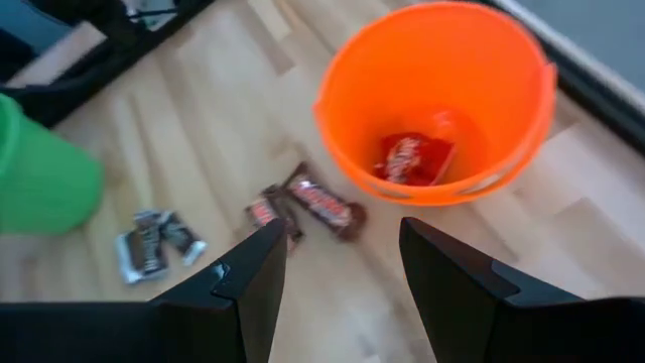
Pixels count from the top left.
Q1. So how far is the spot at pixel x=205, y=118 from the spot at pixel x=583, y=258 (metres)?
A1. 0.426

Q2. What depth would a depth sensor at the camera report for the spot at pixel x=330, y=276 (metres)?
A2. 0.316

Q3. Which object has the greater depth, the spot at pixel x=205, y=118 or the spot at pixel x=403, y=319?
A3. spot at pixel x=205, y=118

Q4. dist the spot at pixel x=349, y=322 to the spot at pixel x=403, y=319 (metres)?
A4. 0.049

